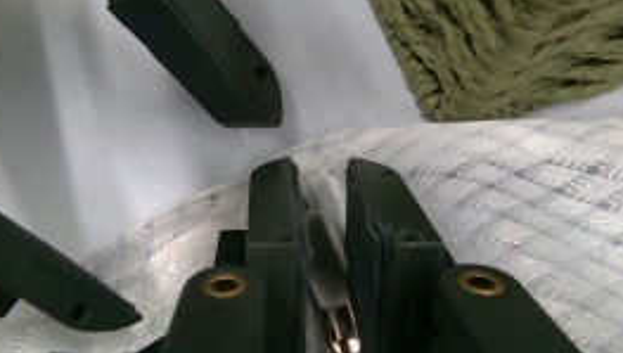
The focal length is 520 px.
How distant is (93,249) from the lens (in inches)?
4.33

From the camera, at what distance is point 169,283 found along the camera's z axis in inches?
3.72

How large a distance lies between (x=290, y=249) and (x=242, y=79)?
1.82 inches

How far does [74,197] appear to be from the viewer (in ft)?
0.373

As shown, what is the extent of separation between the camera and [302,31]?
5.32 inches

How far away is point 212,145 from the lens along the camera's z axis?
0.121 metres

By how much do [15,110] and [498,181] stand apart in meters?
0.110

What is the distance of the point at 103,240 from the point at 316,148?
51mm

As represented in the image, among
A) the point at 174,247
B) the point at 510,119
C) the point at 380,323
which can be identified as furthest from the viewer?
the point at 510,119

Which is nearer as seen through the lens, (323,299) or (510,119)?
(323,299)

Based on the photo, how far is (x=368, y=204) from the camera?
7.7cm

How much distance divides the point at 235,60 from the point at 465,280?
61mm

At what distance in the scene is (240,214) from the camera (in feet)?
0.330

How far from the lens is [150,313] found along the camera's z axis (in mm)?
92

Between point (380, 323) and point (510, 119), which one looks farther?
point (510, 119)

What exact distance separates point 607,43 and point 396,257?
2.85 inches

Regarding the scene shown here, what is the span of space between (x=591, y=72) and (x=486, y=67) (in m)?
0.027

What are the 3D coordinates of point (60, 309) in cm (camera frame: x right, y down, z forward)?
(-4.3, 2.3, 8.6)

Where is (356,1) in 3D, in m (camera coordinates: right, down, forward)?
(0.012, -0.048, 0.140)

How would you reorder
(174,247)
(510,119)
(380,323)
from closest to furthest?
(380,323), (174,247), (510,119)

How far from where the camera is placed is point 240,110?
4.25 inches

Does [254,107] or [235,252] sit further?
[254,107]

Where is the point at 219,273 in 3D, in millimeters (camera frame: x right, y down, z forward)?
(-12, 12, 64)
